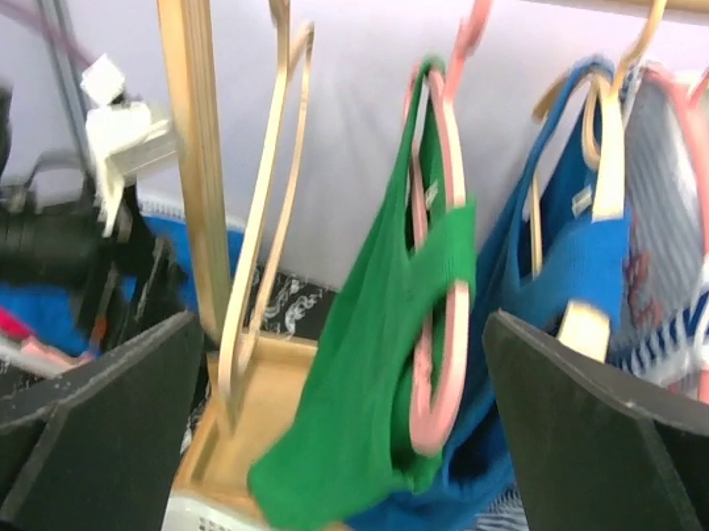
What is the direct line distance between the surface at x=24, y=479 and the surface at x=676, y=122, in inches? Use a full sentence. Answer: The real-world distance between the surface at x=24, y=479 and the surface at x=676, y=122 is approximately 14.9 inches.
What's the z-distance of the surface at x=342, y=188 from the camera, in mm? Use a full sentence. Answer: In camera coordinates, the surface at x=342, y=188 has a depth of 742 millimeters.
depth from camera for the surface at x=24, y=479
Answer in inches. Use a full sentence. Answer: In this image, the depth of the surface at x=24, y=479 is roughly 2.8 inches.
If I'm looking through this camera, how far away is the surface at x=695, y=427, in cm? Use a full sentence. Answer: The distance from the camera to the surface at x=695, y=427 is 6.8 centimeters.
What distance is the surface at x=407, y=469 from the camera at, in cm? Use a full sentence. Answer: From where the picture was taken, the surface at x=407, y=469 is about 37.4 centimeters away.
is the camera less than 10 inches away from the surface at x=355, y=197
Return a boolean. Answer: False
